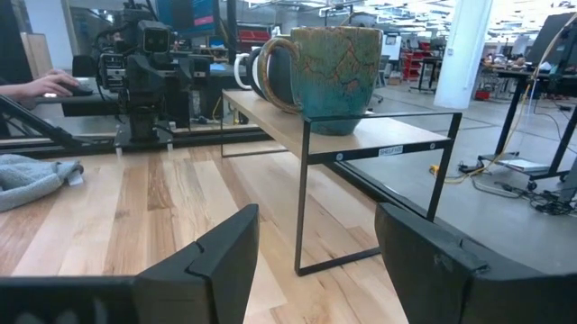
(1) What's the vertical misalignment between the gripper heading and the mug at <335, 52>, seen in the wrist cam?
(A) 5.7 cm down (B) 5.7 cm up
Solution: (B)
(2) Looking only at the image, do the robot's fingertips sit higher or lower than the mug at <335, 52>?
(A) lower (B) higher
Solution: (A)
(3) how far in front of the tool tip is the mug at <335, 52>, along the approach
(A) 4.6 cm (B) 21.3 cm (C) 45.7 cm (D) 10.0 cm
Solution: (B)
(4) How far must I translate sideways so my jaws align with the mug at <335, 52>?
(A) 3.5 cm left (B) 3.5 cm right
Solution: (B)
